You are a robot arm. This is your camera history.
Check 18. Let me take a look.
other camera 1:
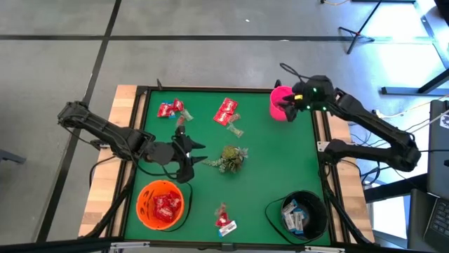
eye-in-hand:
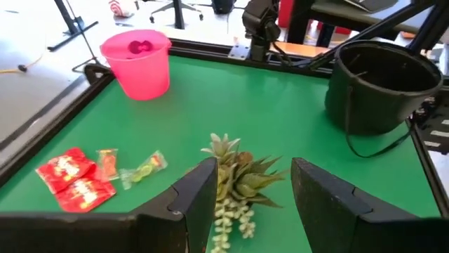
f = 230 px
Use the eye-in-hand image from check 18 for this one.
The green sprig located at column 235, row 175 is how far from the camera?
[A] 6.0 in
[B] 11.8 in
B
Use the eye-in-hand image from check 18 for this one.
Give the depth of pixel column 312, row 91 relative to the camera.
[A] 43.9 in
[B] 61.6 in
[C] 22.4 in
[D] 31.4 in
C
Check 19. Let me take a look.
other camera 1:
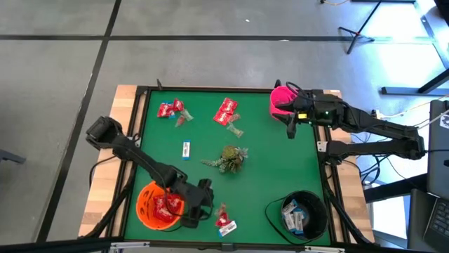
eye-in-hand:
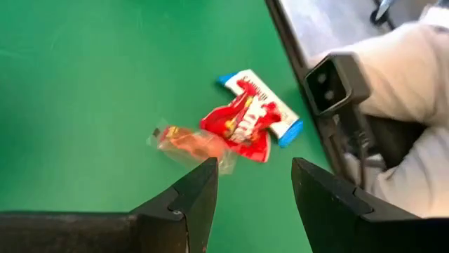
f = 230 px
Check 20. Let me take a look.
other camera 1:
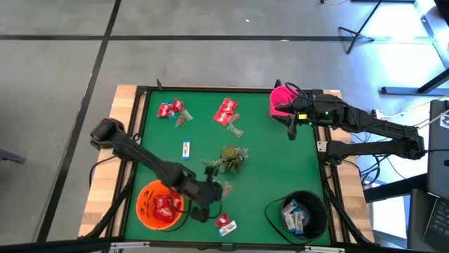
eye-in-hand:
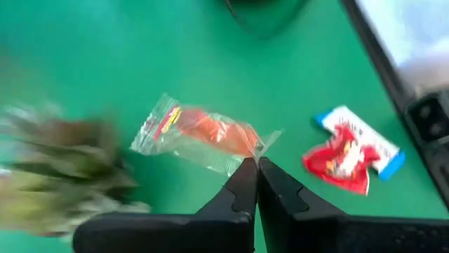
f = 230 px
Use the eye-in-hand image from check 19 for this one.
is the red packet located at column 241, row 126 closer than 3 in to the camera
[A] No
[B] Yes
A
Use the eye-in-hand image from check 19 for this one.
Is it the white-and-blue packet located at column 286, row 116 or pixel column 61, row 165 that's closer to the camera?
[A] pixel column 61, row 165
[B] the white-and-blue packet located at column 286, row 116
A
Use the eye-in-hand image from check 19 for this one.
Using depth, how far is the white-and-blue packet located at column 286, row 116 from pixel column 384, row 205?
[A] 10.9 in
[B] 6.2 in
B
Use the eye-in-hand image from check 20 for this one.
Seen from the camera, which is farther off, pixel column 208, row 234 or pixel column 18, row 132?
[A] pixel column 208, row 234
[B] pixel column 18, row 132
B
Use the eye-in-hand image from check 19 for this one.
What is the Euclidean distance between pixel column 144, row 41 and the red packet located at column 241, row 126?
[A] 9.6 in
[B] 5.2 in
B
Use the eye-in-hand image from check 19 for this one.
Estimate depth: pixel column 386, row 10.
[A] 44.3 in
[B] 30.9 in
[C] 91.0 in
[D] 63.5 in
D
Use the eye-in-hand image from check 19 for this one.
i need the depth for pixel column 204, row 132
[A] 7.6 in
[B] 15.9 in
A
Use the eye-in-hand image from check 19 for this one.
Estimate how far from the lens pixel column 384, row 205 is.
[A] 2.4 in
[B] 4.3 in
A
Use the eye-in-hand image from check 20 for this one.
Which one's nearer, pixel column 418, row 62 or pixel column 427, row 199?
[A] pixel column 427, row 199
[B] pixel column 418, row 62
A
